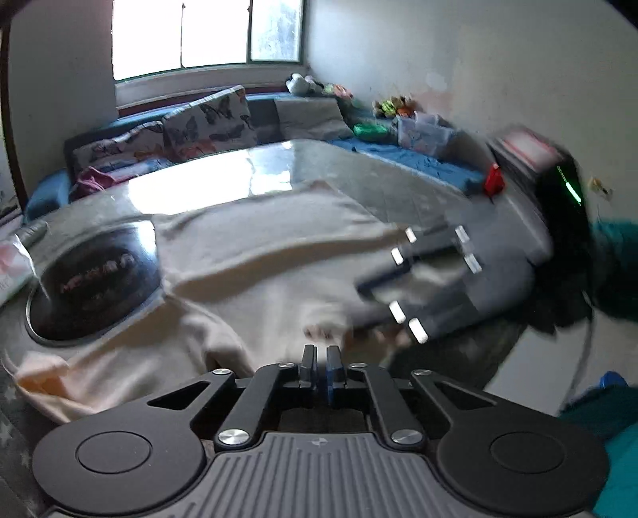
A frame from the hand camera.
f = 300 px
From where the picture was taken, the point at (123, 214) is about 0.41 metres away.
The point at (314, 96) and the point at (123, 214) are 2.31 metres apart.
The camera sees the point at (395, 146) at a depth of 2.01 metres.
The scene depth at the point at (385, 48) is 1.91 metres.
The camera is separated from the point at (316, 93) by 2.18 metres.
The point at (395, 146) and the point at (75, 225) are 2.11 metres apart.
